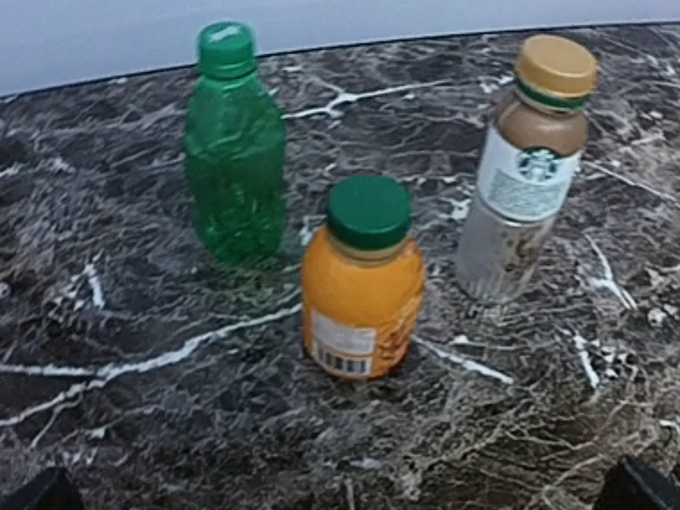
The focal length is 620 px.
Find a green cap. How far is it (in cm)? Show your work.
Position in the image: (370, 207)
Endpoints: (329, 212), (409, 212)
Span in the image = 409 − 329 = 80 px
True span ≈ 3.7 cm
Distance = focal length × true span ÷ span in the image = 620 × 3.7 ÷ 80 = 28.7 cm
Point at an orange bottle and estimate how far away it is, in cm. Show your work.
Position in the image: (363, 273)
Endpoints: (302, 277), (424, 277)
Span in the image = 424 − 302 = 122 px
True span ≈ 6.1 cm
Distance = focal length × true span ÷ span in the image = 620 × 6.1 ÷ 122 = 31.0 cm
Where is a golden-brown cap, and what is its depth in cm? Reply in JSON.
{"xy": [553, 67], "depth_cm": 27.6}
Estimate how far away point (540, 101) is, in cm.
28.5
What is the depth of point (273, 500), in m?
0.288
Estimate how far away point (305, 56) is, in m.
0.596
